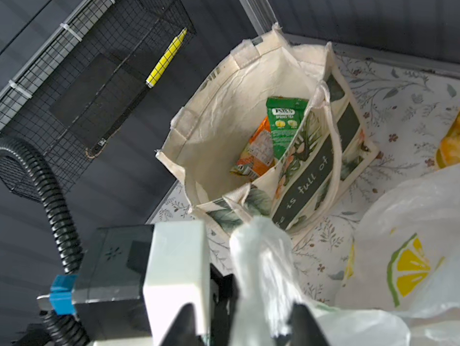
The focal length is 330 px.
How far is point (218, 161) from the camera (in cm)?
57.1
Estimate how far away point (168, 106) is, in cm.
78.1
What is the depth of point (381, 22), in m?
0.669
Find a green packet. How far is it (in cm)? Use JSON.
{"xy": [283, 108], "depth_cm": 58.7}
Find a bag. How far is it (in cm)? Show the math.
Position in the image: (267, 67)
Endpoints: (205, 80), (339, 194)
Span in the image = √((339 − 205)² + (194 − 80)²) = 176 px
Actual span ≈ 26.7 cm
Depth = focal length × actual span ÷ span in the image = 330 × 26.7 ÷ 176 = 50.1 cm
